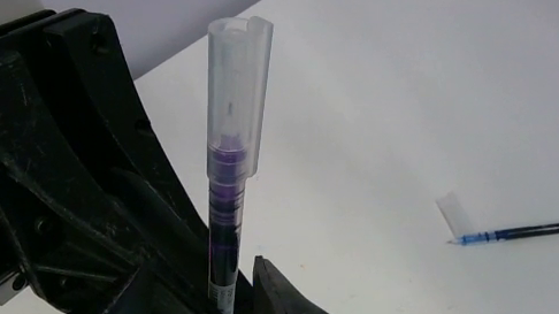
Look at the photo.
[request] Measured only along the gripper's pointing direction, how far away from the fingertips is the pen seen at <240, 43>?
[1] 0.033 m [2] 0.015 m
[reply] [2]
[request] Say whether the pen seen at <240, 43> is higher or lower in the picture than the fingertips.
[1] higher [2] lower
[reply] [1]
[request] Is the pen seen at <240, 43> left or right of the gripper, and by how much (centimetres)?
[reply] 1.0 cm to the right
